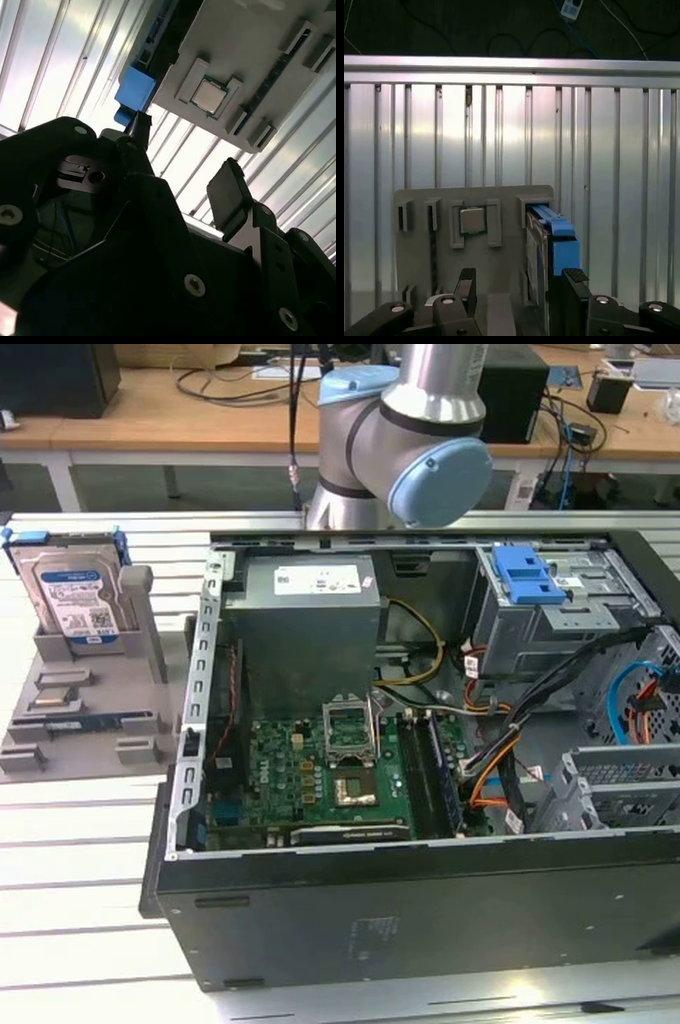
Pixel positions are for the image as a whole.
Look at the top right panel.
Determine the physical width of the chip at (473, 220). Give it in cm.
3.1 cm wide.

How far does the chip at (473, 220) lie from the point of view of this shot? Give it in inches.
The camera is 13.9 in from the chip at (473, 220).

